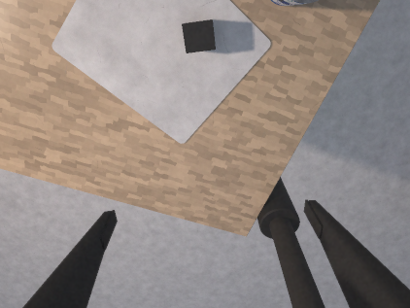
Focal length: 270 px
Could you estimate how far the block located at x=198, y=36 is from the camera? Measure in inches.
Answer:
approx. 15.8 in
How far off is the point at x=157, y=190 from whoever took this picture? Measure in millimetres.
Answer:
approx. 591 mm
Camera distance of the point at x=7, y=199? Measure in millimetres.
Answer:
approx. 1684 mm
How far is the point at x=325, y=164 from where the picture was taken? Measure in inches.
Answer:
approx. 61.6 in
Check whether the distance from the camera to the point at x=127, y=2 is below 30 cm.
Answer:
no
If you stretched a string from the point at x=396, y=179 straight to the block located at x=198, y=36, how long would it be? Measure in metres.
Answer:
approx. 1.693 m
